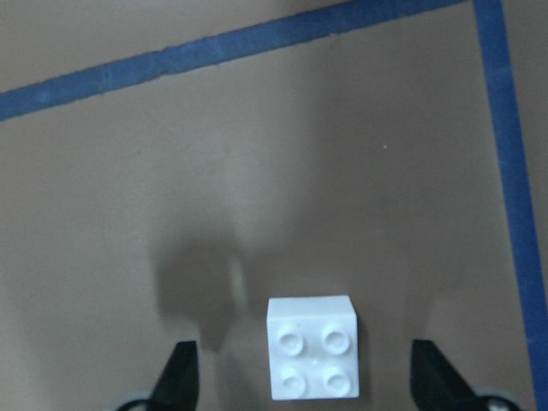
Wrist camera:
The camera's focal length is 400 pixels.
Along the viewing direction, how far away is the spot at pixel (43, 204)? Round it. Answer: It's 16 cm away.
Please tell me the depth of the spot at pixel (41, 333) as seen from the camera. Round it. Answer: Roughly 17 cm.
Camera distance of the spot at pixel (447, 165)? Round it. Answer: The spot at pixel (447, 165) sits about 15 cm away.
Depth reading at the spot at pixel (310, 376)? Round it. Answer: It's about 15 cm away.
what depth is the spot at pixel (64, 185) at
Round it. Answer: That's 16 cm.
Depth of the spot at pixel (239, 215) from the viewer? Round it. Answer: Roughly 16 cm.
If I'm looking through this camera, how far away is the spot at pixel (146, 365)? Round it. Answer: I'd estimate 17 cm.
